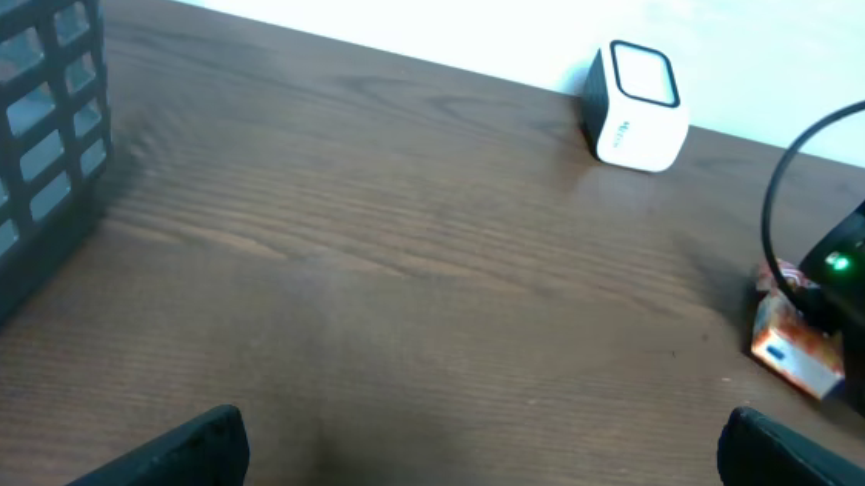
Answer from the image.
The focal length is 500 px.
> fingertips to the small box @ [634, 113] under 42 inches? (yes/no)
Yes.
